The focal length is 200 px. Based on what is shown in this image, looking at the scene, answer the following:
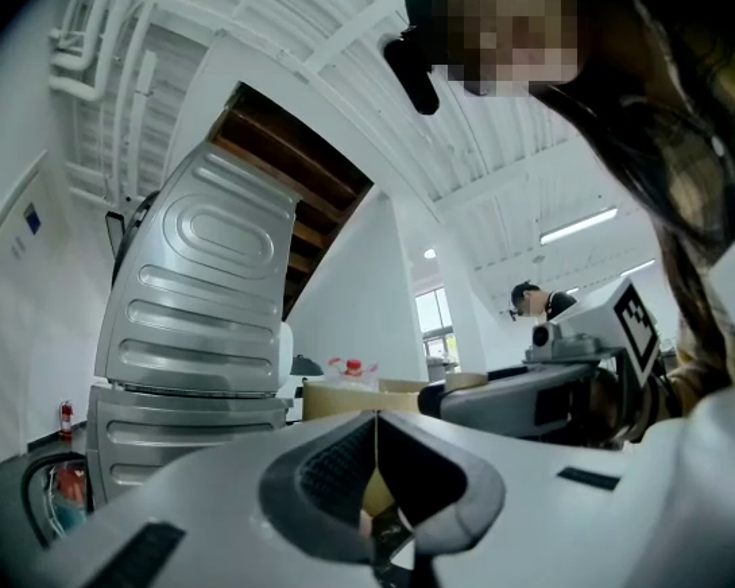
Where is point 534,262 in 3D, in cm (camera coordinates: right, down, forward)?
(253.6, -53.2, 255.7)

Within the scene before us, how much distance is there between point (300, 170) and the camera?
1420 millimetres

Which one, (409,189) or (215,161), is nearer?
(215,161)

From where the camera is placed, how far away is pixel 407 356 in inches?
45.66

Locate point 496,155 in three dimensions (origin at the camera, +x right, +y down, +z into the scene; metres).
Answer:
(1.193, -1.334, 1.531)

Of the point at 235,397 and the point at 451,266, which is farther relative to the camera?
the point at 451,266

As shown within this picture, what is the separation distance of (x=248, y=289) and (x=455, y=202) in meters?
2.082

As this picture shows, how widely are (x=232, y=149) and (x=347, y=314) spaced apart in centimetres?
146.6

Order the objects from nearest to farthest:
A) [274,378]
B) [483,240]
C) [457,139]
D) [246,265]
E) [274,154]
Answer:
[274,378] < [246,265] < [274,154] < [457,139] < [483,240]

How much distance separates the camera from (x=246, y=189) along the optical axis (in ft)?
2.135

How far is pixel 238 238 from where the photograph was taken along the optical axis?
0.584 m

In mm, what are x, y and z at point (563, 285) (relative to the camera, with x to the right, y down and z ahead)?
(4725, -310, 3757)

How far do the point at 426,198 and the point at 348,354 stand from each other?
1.546 meters

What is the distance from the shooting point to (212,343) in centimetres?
44.0

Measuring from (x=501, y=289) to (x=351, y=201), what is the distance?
418.2 centimetres

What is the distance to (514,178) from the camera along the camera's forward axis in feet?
5.073

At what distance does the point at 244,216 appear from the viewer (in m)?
0.622

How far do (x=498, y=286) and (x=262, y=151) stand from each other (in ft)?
15.514

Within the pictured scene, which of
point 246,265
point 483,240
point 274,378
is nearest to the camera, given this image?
point 274,378

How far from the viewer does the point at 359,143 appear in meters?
1.250

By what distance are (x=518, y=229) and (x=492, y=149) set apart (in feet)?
4.928

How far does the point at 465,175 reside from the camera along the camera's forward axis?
5.805ft

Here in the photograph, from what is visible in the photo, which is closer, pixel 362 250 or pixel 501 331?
pixel 362 250
